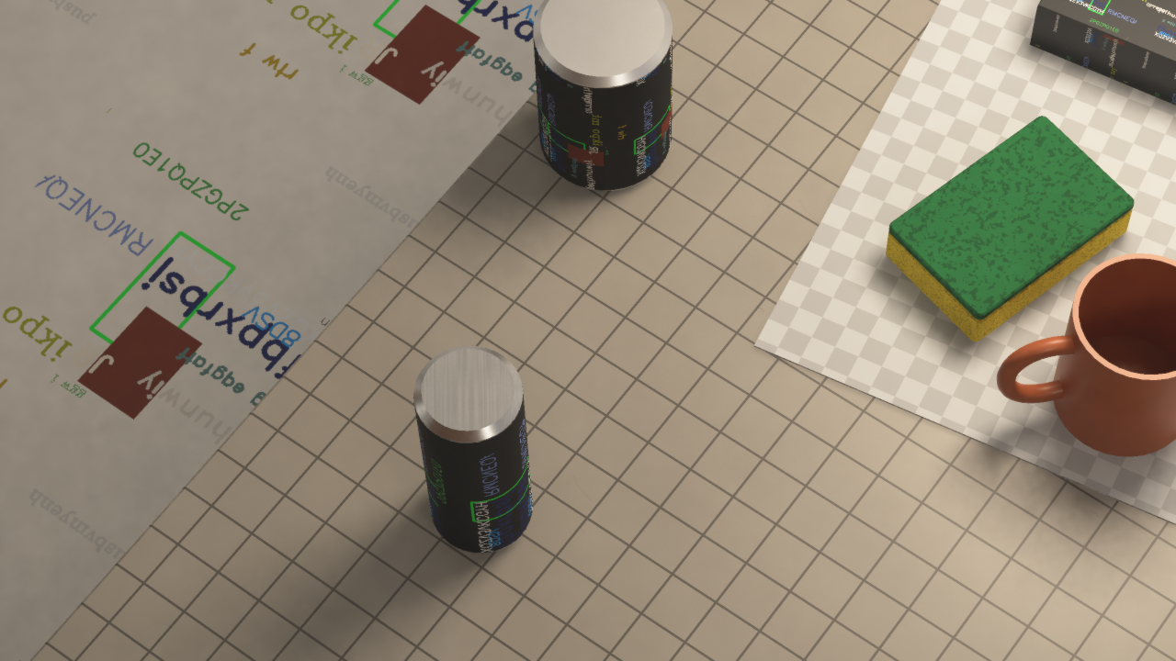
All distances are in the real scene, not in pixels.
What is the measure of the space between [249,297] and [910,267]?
104.9 cm

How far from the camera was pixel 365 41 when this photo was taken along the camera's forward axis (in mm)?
2620

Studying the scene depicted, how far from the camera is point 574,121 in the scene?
1.53 m

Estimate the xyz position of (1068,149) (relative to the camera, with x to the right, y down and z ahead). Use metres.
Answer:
(0.262, -0.099, 1.564)

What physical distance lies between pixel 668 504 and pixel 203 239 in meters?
1.10

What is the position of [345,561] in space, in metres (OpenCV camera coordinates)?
(-0.126, 0.120, 1.486)

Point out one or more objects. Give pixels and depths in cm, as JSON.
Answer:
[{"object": "sponge", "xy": [1009, 228], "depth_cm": 154.0}]

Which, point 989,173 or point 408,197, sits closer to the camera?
point 989,173

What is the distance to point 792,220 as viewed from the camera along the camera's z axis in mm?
1582

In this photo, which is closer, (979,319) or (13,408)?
(979,319)

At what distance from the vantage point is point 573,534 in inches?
58.70

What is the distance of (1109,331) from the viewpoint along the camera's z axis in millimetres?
1532

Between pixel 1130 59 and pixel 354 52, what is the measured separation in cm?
114.3

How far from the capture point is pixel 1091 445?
4.940 feet

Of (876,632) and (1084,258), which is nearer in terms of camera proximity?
(876,632)

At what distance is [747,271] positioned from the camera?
156.7 centimetres

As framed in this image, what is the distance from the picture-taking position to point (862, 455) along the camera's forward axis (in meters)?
1.51

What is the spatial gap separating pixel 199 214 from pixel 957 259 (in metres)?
1.14
